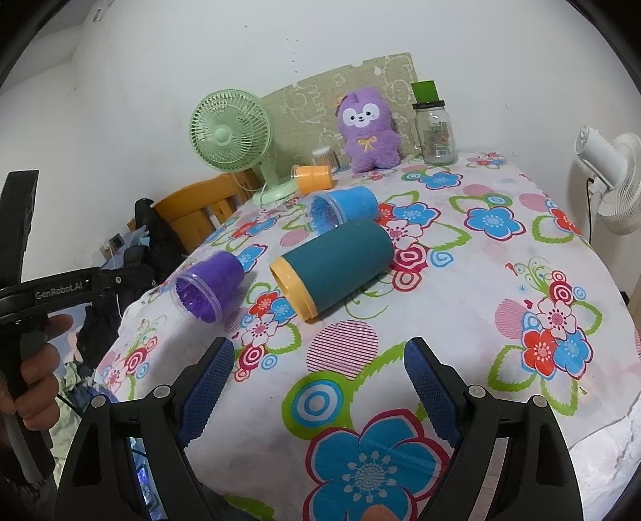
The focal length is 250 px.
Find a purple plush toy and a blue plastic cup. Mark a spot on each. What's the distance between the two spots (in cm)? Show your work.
Purple plush toy: pixel (363, 111), depth ≈ 47.6 cm
Blue plastic cup: pixel (357, 198), depth ≈ 29.6 cm
Difference across the image ≈ 28.8 cm
Depth difference = 47.6 − 29.6 = 18.0 cm
Distance = √(difference across the image² + depth difference²) = √(28.8² + 18.0²) = 34.0 cm
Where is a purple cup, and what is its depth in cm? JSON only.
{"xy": [205, 286], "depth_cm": 23.4}
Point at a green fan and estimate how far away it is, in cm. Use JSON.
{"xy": [230, 129], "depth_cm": 45.7}
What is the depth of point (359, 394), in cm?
15.2
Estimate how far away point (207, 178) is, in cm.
81.0
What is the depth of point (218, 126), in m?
0.453
